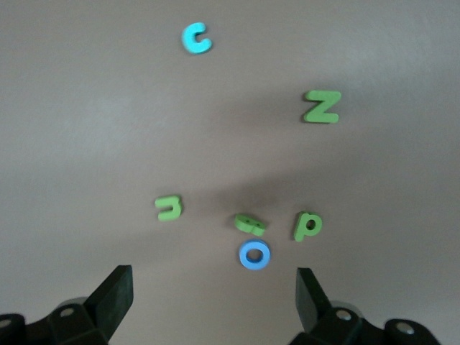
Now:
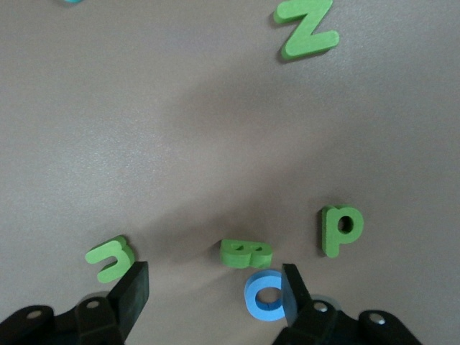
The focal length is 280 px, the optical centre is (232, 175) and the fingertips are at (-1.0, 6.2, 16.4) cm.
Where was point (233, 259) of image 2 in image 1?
[242, 226]
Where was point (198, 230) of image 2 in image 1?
[224, 203]
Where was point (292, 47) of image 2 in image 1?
[310, 116]
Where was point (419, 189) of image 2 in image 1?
[360, 216]
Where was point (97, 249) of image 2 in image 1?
[163, 199]
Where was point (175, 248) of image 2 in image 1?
[207, 210]
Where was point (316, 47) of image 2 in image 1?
[324, 120]
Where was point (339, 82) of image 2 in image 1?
[331, 141]
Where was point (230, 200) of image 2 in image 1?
[248, 191]
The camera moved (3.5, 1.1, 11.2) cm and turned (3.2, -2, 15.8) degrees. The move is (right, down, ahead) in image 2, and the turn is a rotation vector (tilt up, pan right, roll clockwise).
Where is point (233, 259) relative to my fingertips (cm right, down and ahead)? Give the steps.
Same point in image 1: (242, 226)
Lens distortion: small
Without the rotation = (242, 226) rotated by (-3.2, 2, -15.8) degrees = (268, 236)
Parallax in x = 268 - 233 = 35 px
Pixels from centre = 268 - 232 = 36 px
Depth = (focal length · move right - pixels from centre · move ahead) / parallax = (280 · 3.5 - 36 · 11.2) / 35 = (980 - 403.2) / 35 = 576.8 / 35 = 16.5 cm
Right of the camera = (x - centre x) · depth / focal length = (233 - 232) · 16.5 / 280 = 0.1 cm
Down from the camera = (y - centre y) · depth / focal length = (259 - 175) · 16.5 / 280 = 5.0 cm
From the fingertips = (right, down, depth) - fingertips = (0.1, 5.0, 16.5) - (-1.0, 6.2, 16.4) = (1.1, -1.2, 0.1) cm
Between the fingers? maybe
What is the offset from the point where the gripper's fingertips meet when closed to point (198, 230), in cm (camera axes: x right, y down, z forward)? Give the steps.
Same point in image 1: (224, 203)
Lens distortion: small
Without the rotation = (224, 203) rotated by (-3.2, 2, -15.8) degrees = (244, 218)
Parallax in x = 244 - 198 = 46 px
Pixels from centre = 244 - 232 = 12 px
Depth = (focal length · move right - pixels from centre · move ahead) / parallax = (280 · 3.5 - 12 · 11.2) / 46 = (980 - 134.4) / 46 = 845.6 / 46 = 18.4 cm
Right of the camera = (x - centre x) · depth / focal length = (198 - 232) · 18.4 / 280 = -2.2 cm
Down from the camera = (y - centre y) · depth / focal length = (230 - 175) · 18.4 / 280 = 3.6 cm
From the fingertips = (right, down, depth) - fingertips = (-2.2, 3.6, 18.4) - (-1.0, 6.2, 16.4) = (-1.2, -2.6, 2.0) cm
Between the fingers? no
